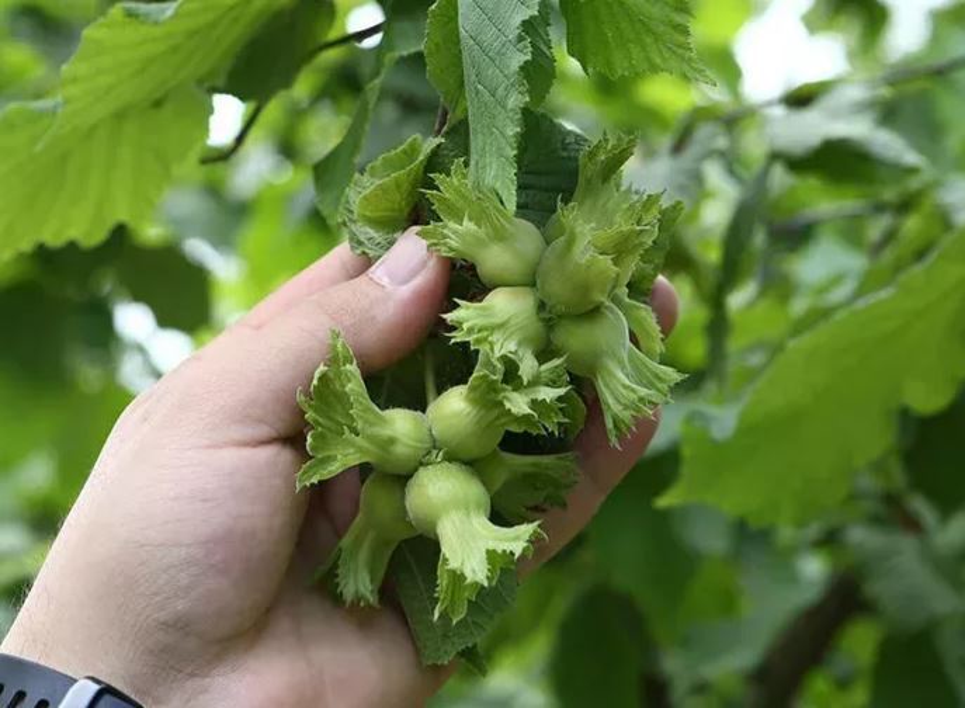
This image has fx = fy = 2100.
will need to grip the frilled green husk at (597,235), how wide is it
Answer:
25 millimetres
The frilled green husk at (597,235) length?
Answer:
45 millimetres
What's the range from the camera to the frilled green husk at (597,235)?
Answer:
511 millimetres
Distance of the green leaf at (735,264) from the lens?
Answer:
730 millimetres
